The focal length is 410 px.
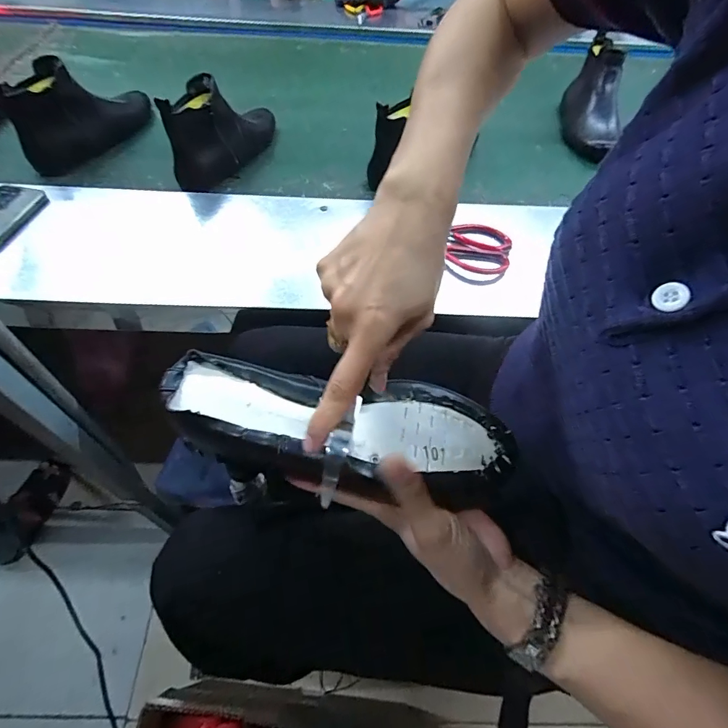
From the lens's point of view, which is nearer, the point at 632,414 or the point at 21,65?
the point at 632,414

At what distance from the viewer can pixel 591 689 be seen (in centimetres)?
25.6

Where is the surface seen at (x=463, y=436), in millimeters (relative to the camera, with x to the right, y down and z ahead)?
(72, 51, 313)

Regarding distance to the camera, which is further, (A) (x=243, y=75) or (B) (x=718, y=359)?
(A) (x=243, y=75)

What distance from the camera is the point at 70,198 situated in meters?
0.594

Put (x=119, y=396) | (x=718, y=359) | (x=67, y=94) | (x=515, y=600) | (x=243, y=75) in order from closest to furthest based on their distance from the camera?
(x=718, y=359), (x=515, y=600), (x=67, y=94), (x=243, y=75), (x=119, y=396)

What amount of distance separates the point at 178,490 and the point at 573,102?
3.932 ft

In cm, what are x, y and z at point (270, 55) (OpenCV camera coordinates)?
(-24.3, -80.1, 96.5)

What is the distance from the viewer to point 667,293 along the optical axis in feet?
0.569

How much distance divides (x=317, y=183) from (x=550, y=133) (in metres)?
0.528

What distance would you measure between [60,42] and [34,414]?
1063 millimetres

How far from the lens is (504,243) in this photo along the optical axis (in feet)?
1.922

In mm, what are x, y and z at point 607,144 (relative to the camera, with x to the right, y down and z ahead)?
(464, -425, 766)

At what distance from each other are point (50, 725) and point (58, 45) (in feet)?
5.007

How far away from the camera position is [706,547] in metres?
0.163

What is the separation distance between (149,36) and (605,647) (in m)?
1.452

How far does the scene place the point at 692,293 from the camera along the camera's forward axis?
0.168 metres

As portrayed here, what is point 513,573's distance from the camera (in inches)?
11.20

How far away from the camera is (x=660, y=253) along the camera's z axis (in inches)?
6.76

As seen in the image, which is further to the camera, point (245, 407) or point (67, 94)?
point (67, 94)

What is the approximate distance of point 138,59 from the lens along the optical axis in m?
0.891

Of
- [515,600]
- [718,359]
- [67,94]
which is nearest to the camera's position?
[718,359]

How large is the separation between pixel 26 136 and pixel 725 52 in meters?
0.854
